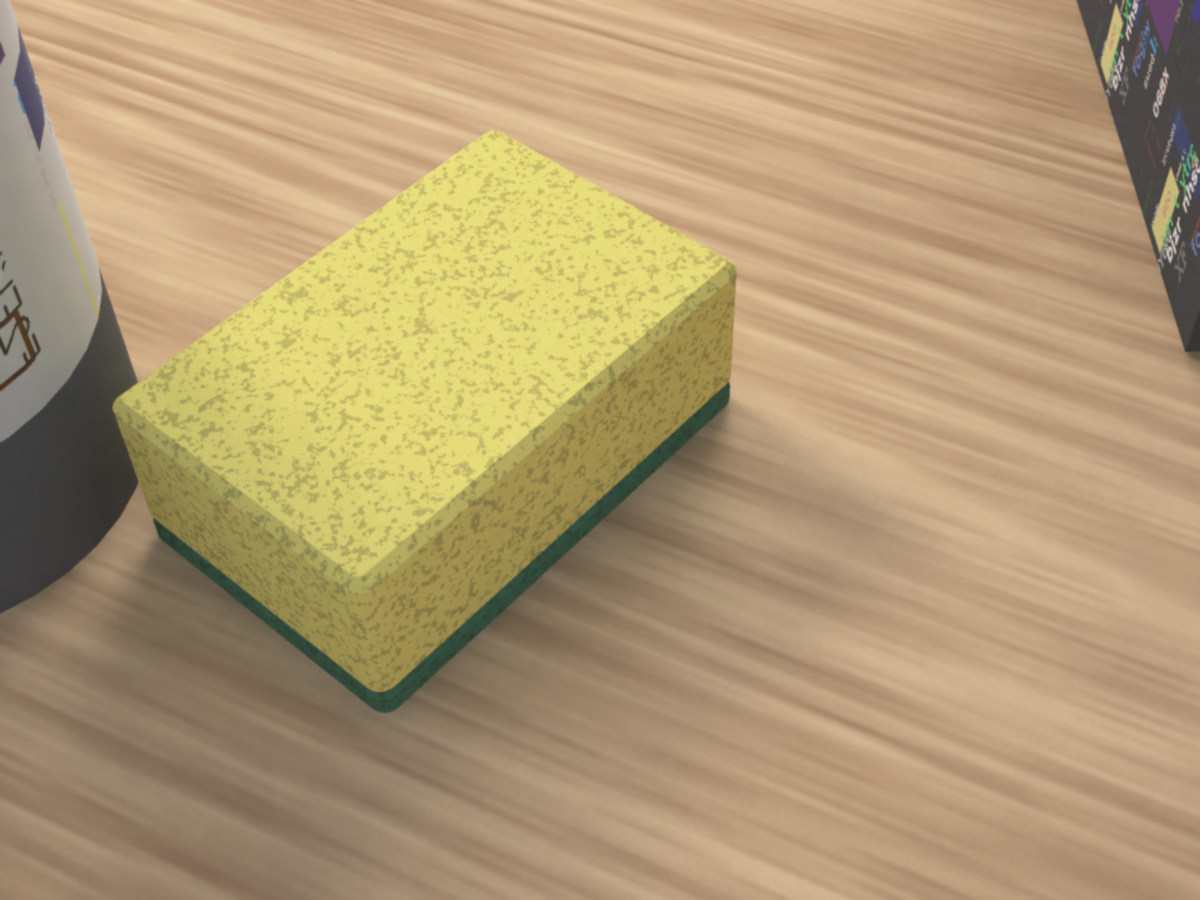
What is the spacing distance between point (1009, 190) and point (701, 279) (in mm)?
109

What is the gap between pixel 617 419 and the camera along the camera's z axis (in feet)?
1.03

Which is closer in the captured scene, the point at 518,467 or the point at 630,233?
the point at 518,467

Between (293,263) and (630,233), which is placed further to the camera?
(293,263)

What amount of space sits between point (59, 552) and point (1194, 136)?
24.1 cm

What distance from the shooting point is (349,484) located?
0.945 feet

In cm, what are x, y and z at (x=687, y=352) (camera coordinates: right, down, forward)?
(1.7, -1.9, 32.2)

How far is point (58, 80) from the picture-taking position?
0.43 metres

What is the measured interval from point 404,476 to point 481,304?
0.04 metres

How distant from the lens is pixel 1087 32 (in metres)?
0.43

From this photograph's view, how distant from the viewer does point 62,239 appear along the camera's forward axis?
29.6 cm

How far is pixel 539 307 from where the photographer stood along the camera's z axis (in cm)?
31.4

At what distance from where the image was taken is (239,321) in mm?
314

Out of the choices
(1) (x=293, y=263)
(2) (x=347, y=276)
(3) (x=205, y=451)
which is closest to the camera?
(3) (x=205, y=451)

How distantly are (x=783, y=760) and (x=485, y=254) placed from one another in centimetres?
11.0

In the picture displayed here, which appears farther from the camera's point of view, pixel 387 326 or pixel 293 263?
pixel 293 263

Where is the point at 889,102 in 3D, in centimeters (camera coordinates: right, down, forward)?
(7.0, -8.5, 41.3)

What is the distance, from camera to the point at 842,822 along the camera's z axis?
0.29 metres

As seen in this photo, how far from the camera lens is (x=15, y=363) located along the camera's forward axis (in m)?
0.29

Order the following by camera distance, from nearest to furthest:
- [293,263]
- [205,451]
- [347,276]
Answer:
[205,451], [347,276], [293,263]

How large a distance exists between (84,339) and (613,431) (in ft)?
0.32

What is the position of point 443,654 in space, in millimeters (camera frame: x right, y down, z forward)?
(-28, 37, 307)
